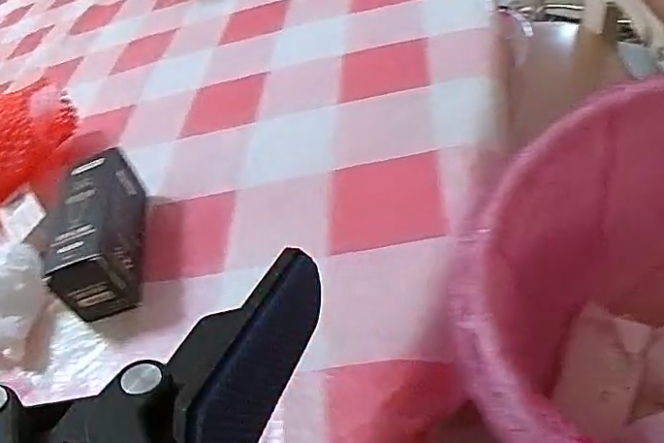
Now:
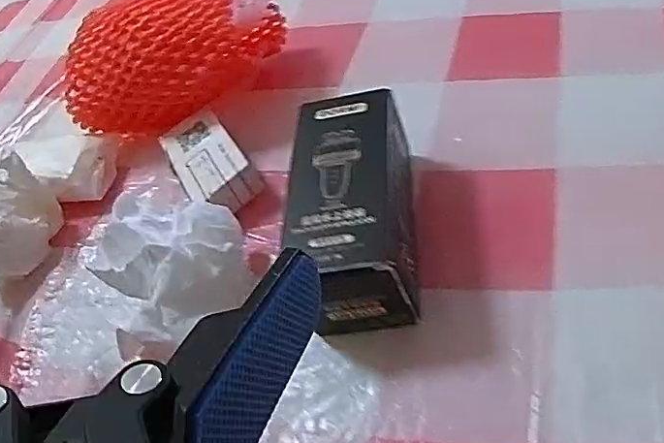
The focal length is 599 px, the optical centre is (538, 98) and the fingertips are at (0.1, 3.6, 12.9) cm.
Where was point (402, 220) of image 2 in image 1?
[122, 234]
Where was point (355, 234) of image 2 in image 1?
[83, 241]
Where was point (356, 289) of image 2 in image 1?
[84, 278]
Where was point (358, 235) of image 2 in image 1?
[85, 241]
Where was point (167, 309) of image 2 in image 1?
out of view
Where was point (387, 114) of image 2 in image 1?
[115, 164]
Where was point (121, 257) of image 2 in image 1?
out of view
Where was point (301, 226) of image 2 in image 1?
[55, 241]
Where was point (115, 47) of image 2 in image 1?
out of view
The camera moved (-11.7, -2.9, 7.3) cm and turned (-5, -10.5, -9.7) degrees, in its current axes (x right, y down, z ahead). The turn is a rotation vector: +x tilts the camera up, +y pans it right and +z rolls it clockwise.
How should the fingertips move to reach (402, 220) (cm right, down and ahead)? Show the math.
Same point in image 1: (122, 234)
Lens distortion: too large to triangulate
Depth by eye ≈ 19.9 cm
Right of the camera ≈ -4.7 cm
Down from the camera ≈ 4.2 cm
From the fingertips = (right, down, depth) - fingertips = (-4.7, 4.2, 19.9) - (0.1, 3.6, 12.9) = (-4.8, 0.6, 7.0) cm
Between the fingers? no
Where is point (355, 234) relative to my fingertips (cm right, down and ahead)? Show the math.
Same point in image 1: (83, 241)
Lens distortion: too large to triangulate
Depth by eye ≈ 17.7 cm
Right of the camera ≈ -5.7 cm
Down from the camera ≈ 4.2 cm
From the fingertips = (right, down, depth) - fingertips = (-5.7, 4.2, 17.7) - (0.1, 3.6, 12.9) = (-5.8, 0.6, 4.8) cm
Between the fingers? no
